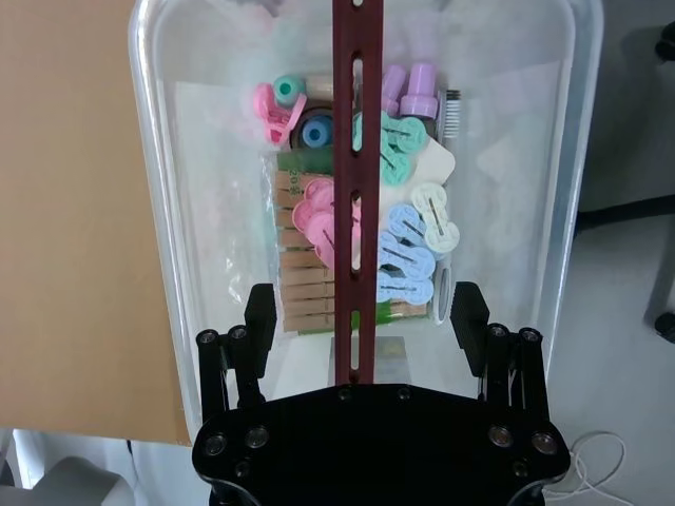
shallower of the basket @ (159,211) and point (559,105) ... point (559,105)
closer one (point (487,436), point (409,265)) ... point (487,436)
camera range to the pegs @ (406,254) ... 315 mm
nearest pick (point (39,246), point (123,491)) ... point (39,246)
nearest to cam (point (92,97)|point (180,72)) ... point (180,72)
